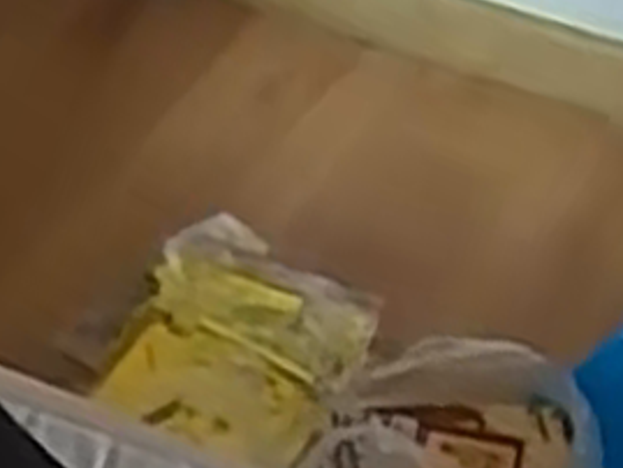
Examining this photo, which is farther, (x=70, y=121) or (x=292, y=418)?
(x=70, y=121)

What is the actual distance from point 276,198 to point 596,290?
366 mm

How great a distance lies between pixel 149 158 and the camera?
1947mm

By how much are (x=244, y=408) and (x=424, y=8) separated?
59.2 centimetres

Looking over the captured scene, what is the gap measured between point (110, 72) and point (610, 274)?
61.4 cm

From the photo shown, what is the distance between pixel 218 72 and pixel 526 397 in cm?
65.0

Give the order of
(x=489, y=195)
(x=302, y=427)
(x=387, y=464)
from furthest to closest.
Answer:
(x=489, y=195)
(x=302, y=427)
(x=387, y=464)

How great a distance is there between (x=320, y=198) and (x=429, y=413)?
18.69 inches

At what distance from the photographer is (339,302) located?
5.350 ft

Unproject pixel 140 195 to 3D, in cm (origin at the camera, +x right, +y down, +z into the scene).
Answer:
(-19.4, -4.3, 195.2)

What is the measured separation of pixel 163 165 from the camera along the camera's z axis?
1936 mm

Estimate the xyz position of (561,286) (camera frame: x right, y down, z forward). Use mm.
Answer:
(256, 53, 1761)

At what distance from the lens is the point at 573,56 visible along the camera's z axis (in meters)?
1.870

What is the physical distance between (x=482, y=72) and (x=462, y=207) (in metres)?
0.171

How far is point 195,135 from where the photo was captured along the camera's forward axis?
1917 millimetres

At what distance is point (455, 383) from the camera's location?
1.392 metres

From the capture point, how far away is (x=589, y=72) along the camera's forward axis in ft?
6.163

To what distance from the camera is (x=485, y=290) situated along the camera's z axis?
5.924 feet

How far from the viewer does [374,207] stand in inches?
72.89

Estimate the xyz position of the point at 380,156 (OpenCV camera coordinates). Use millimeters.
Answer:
(74, -83, 1843)

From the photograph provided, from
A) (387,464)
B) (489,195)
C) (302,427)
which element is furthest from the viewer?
(489,195)

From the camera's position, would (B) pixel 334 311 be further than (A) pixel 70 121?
No

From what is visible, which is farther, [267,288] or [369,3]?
[369,3]
